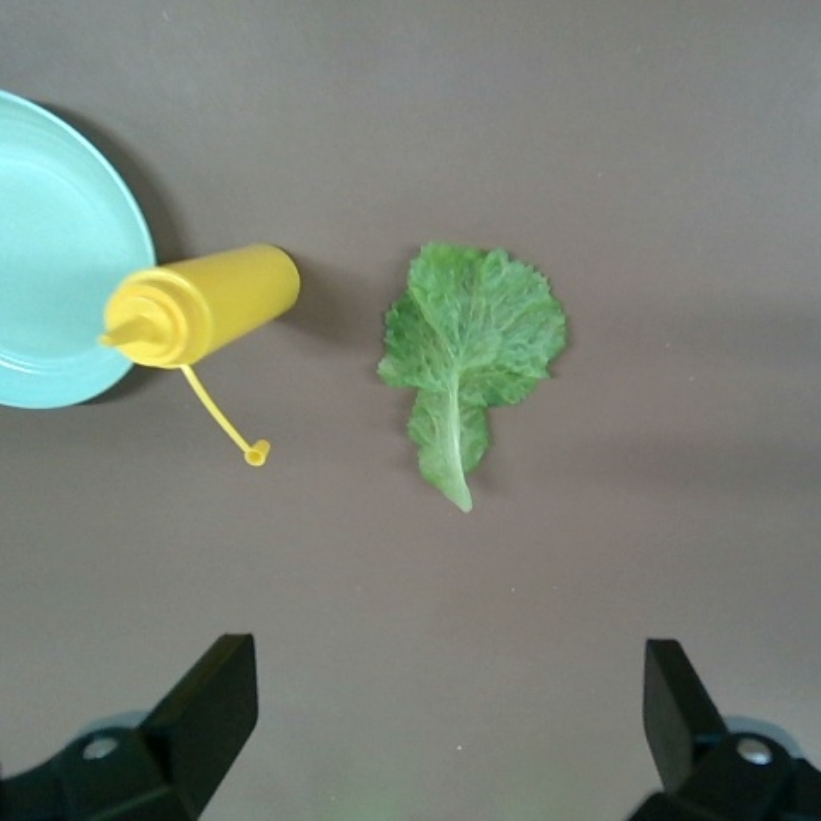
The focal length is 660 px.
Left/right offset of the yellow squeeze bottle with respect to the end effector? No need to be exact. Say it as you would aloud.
One hundred thirty-four millimetres to the left.

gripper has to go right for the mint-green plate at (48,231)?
Nope.

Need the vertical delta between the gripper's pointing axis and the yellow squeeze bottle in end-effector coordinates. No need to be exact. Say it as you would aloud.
Eighty-eight millimetres up.

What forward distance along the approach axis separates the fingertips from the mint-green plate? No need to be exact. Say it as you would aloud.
Two hundred eighty millimetres.

